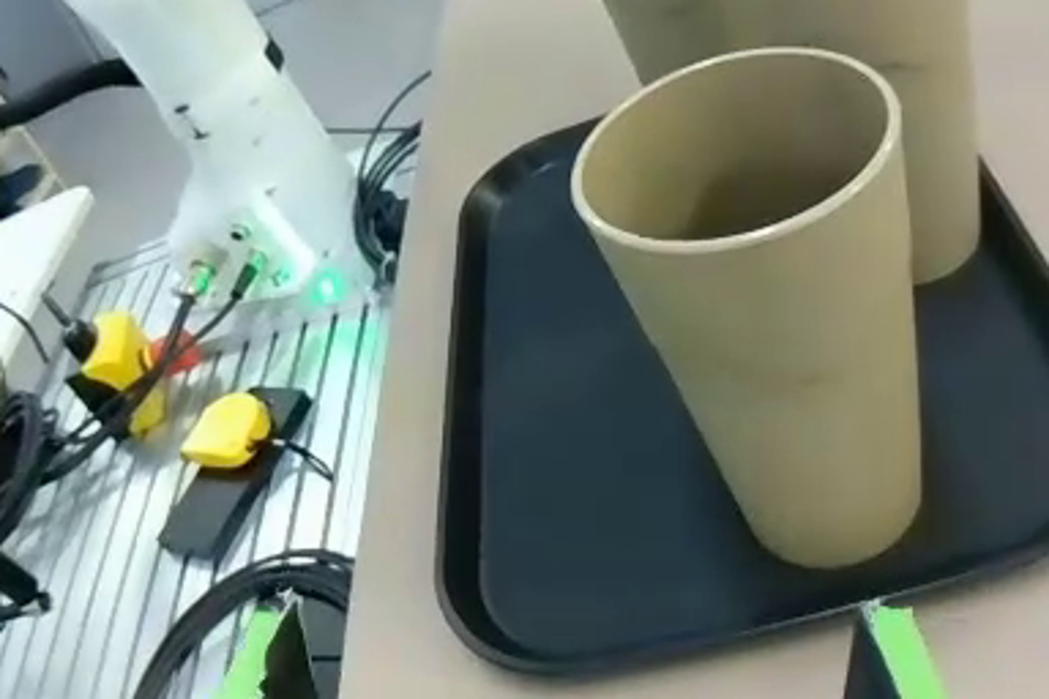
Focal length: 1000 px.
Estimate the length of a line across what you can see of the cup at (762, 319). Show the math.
Actual size ~ 7.3 cm
Endpoints: (670, 370), (908, 240)
Apparent size = sqrt((908 - 670)**2 + (370 - 240)**2) = 271 px
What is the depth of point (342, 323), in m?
0.815
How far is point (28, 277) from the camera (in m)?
1.044
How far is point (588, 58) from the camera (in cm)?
69.1
